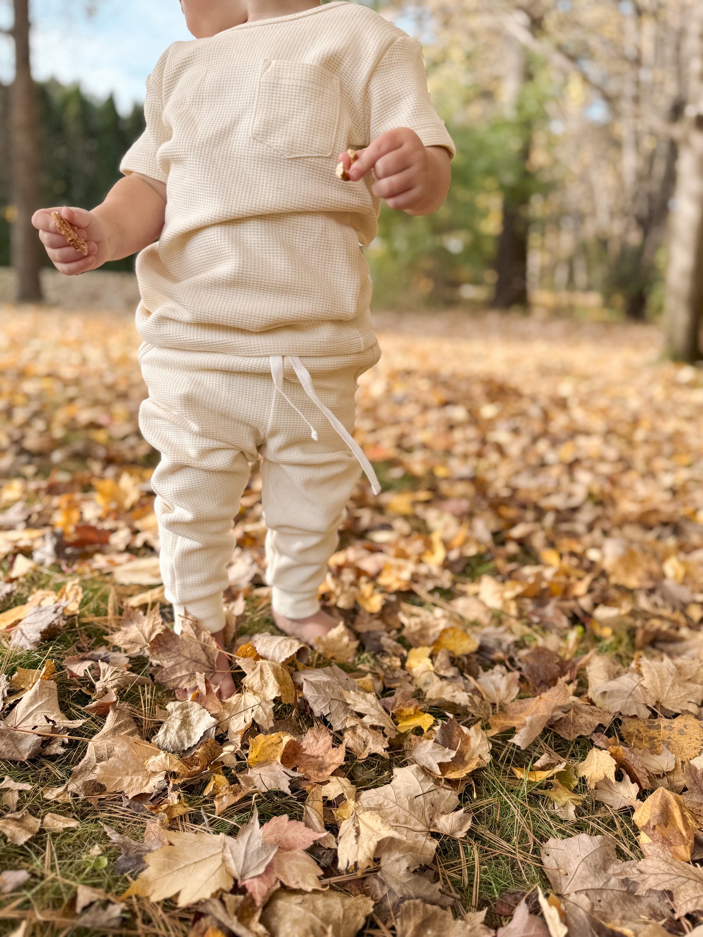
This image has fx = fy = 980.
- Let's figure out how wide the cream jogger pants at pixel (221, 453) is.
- Roughly 22.6 centimeters.
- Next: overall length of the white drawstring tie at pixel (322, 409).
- 17.9 centimeters, roughly.
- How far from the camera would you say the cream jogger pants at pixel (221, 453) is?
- 103.1 centimeters from the camera.
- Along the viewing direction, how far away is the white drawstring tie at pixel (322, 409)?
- Looks like 101.5 centimeters.
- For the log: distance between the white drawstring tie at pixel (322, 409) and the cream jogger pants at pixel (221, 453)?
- approx 11.7 centimeters
